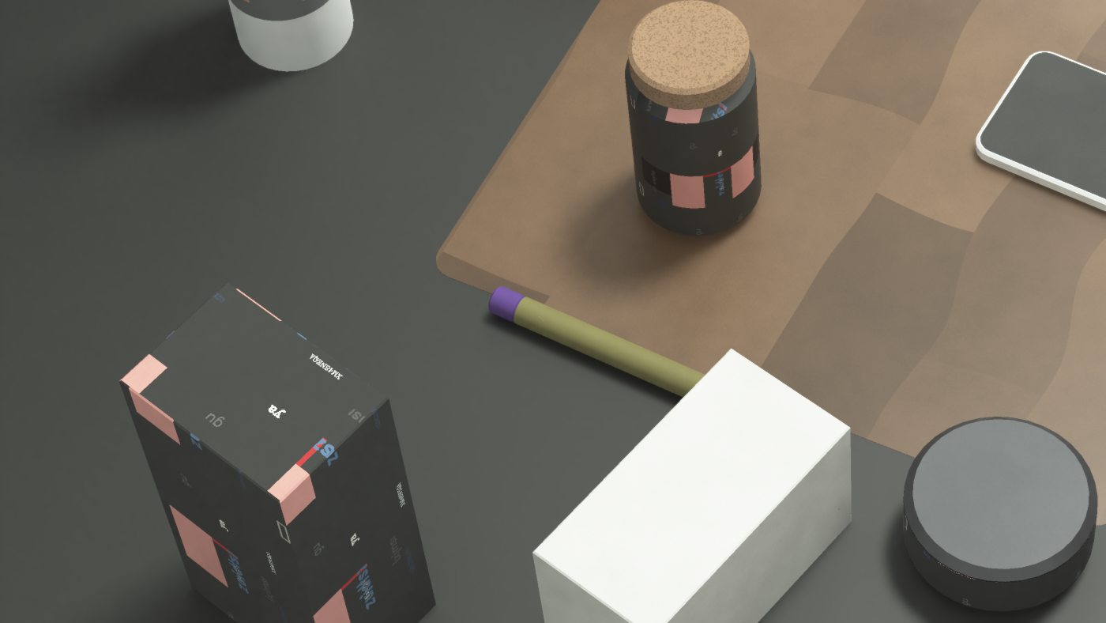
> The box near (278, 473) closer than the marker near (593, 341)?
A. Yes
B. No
A
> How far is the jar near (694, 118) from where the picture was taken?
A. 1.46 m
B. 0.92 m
A
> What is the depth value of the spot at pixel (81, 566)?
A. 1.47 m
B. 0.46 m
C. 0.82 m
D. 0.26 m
A
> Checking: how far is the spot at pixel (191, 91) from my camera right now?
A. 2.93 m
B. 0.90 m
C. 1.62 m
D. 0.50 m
C
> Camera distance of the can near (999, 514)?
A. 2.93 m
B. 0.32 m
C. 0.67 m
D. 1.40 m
D
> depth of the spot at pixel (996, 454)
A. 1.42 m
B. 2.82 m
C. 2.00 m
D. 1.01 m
A
